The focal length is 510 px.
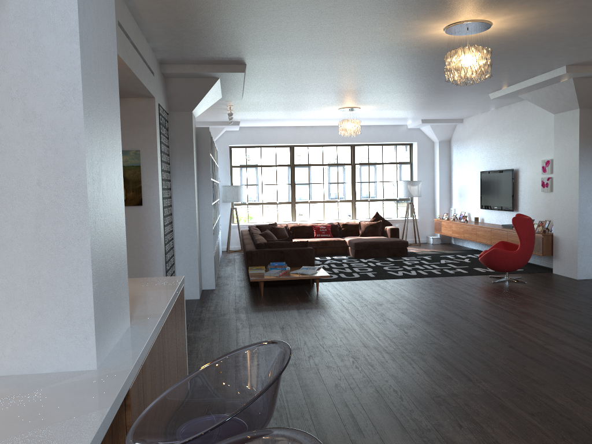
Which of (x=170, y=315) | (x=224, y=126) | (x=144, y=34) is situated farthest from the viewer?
(x=224, y=126)

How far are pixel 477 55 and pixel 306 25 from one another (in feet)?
5.36

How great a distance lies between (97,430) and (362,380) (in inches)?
112

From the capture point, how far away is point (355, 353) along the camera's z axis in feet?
15.0

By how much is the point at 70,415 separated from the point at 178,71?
5.30 metres

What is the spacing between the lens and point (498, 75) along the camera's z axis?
7.21 metres

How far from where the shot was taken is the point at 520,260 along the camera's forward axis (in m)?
7.48

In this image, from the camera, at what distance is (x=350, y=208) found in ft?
43.4

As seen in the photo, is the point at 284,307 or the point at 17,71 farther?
the point at 284,307

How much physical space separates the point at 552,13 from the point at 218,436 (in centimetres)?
480

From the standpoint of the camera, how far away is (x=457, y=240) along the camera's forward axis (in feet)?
41.1

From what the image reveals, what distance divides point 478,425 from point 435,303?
3337 millimetres

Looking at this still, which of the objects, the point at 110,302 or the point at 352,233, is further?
the point at 352,233

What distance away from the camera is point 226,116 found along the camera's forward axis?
34.7ft

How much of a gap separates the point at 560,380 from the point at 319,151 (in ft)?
32.0

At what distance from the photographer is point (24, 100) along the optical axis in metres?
1.74

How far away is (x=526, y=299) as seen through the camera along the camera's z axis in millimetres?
6480

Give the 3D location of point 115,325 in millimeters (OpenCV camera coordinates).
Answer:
(-750, 430, 2135)

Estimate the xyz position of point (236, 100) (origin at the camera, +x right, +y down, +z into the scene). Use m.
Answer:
(-0.94, -1.94, 8.16)

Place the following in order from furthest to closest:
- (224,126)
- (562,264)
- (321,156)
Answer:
1. (321,156)
2. (224,126)
3. (562,264)

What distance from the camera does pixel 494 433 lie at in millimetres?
3042

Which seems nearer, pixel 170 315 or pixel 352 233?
pixel 170 315

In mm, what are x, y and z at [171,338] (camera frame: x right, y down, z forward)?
(-716, 673, 2962)
